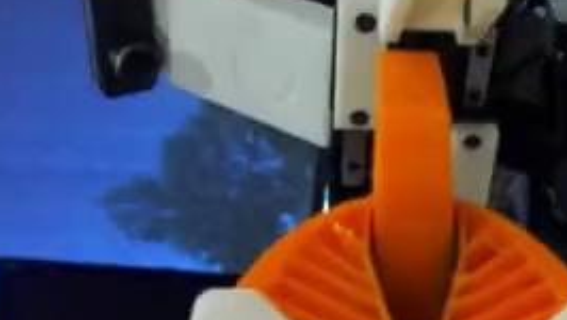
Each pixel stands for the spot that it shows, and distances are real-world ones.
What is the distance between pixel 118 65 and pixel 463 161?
0.160 metres

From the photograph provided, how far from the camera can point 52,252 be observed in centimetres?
251.8

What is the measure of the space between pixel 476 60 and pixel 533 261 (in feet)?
0.484

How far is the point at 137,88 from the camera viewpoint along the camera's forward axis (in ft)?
1.230

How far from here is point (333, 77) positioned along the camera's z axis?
30.7cm

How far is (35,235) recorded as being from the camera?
253.9 cm

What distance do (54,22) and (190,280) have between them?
1.470m

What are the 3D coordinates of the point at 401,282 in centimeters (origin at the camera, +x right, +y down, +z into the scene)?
(2.7, 2.8, 17.7)

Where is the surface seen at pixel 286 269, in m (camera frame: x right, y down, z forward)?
(0.001, 0.024, 0.171)

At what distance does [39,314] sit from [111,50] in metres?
1.360

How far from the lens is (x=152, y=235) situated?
2.525 metres

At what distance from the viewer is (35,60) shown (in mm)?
2755

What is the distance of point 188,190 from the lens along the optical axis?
2.570 metres

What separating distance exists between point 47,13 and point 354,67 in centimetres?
269.7

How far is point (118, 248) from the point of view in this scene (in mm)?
2516

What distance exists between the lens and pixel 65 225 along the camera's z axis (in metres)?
2.546

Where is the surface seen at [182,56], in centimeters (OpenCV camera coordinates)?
(-4.4, -4.6, 36.1)
